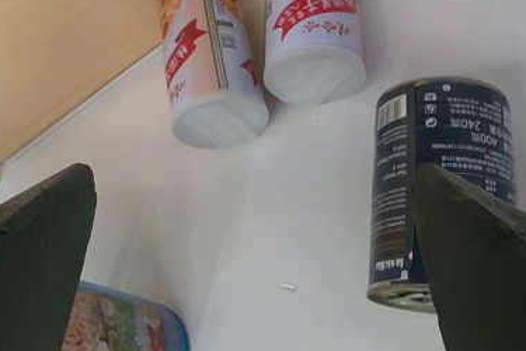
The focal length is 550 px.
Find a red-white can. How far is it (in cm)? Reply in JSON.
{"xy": [314, 44], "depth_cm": 33.6}
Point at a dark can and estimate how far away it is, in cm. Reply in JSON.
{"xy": [452, 124], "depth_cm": 26.9}
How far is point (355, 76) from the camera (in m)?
0.355
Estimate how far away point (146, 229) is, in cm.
40.0
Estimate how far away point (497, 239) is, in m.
0.096
